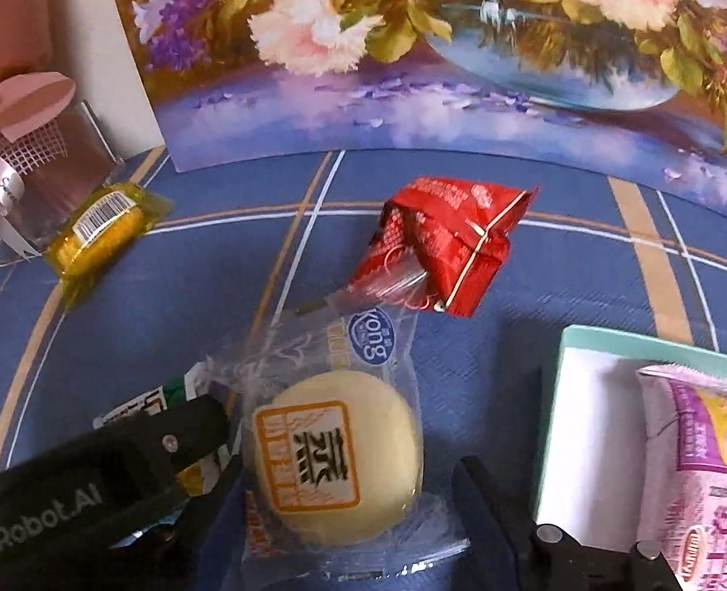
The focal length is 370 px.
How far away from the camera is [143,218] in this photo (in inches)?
9.35

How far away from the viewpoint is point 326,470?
0.259 ft

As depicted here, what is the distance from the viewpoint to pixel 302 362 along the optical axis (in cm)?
9.7

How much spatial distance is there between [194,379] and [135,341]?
92 mm

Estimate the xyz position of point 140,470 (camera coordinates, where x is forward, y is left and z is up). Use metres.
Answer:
(0.063, 0.050, -0.036)

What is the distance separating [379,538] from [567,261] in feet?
0.52

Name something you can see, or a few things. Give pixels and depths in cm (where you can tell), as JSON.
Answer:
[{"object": "clear-wrapped round bun", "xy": [340, 457]}, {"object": "pink packet", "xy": [702, 480]}, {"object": "yellow packet", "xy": [102, 231], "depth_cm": 21.3}, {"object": "red packet", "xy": [441, 249], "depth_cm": 12.2}, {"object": "flower painting", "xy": [464, 47]}, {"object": "white box", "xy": [577, 397], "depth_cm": 12.3}]

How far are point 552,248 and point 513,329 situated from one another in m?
0.06

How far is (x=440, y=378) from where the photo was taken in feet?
0.47

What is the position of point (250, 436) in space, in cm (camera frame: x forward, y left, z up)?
(8.5, 2.9, -3.5)

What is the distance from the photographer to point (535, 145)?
21.4cm

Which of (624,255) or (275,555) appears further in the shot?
(624,255)

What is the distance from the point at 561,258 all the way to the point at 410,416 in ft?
0.43

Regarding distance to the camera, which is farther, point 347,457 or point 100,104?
point 100,104

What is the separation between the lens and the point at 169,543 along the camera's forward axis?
5.5cm

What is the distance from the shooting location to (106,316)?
203 millimetres

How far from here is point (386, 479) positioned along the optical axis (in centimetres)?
8.0

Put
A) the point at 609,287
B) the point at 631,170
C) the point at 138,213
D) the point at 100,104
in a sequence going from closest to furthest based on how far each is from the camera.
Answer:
1. the point at 609,287
2. the point at 631,170
3. the point at 138,213
4. the point at 100,104
